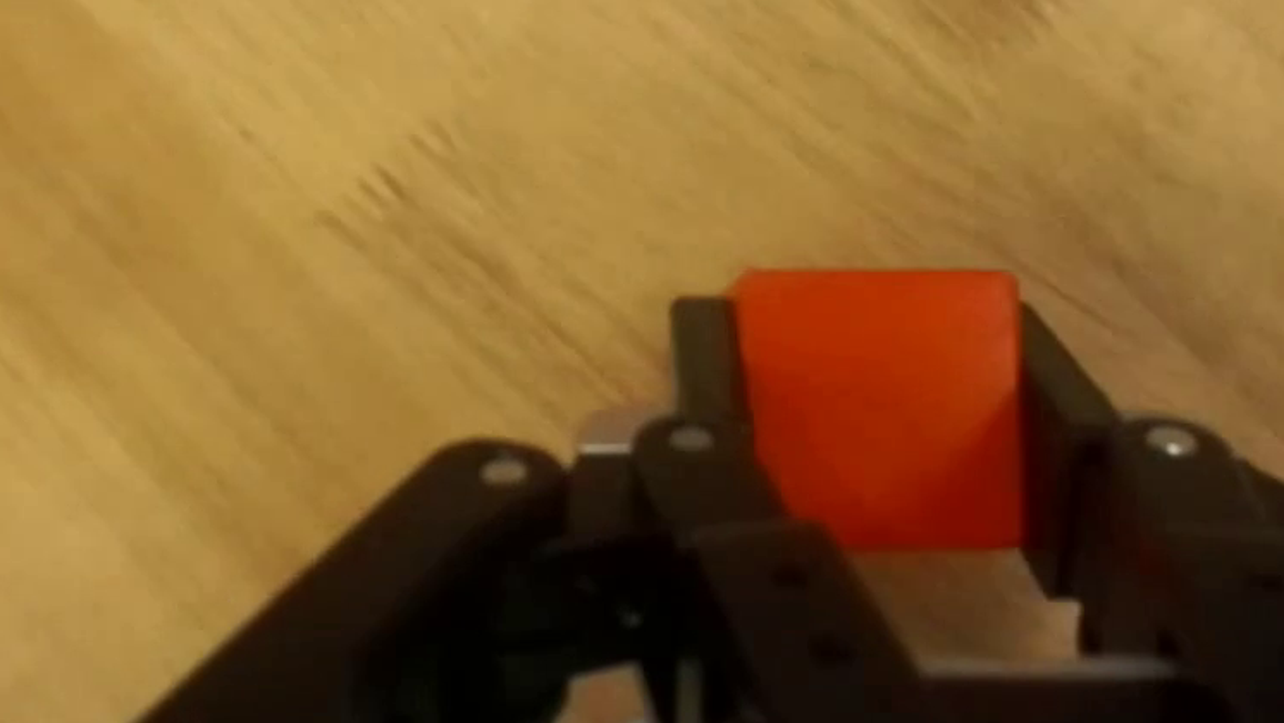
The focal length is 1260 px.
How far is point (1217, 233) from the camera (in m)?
0.18
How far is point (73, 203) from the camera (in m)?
0.18
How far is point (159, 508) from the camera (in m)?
0.18
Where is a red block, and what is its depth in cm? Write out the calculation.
Pixel: (892, 436)
Endpoints: (876, 272), (876, 551)
Size in pixels = 551 - 272 = 279 px
Real size ~ 3.2 cm
Depth = focal length * real size / size in pixels = 1260 * 3.2 / 279 = 14.5 cm
